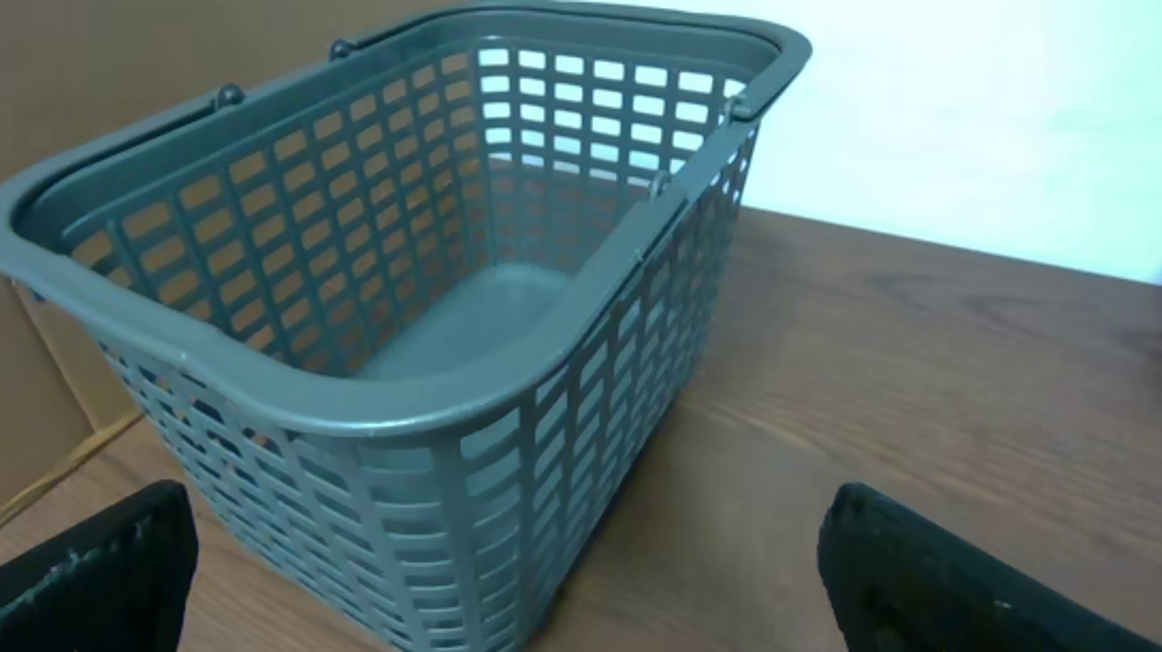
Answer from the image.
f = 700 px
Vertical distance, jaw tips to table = 33.8 centimeters
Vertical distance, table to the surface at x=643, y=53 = 25.2 centimeters
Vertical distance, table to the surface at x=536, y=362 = 28.2 centimeters
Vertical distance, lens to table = 41.9 centimeters
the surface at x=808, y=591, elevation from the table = 0.0 centimeters
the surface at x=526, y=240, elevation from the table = 5.8 centimeters
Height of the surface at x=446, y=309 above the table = 2.2 centimeters
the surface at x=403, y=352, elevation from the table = 2.1 centimeters
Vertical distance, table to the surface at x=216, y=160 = 25.5 centimeters
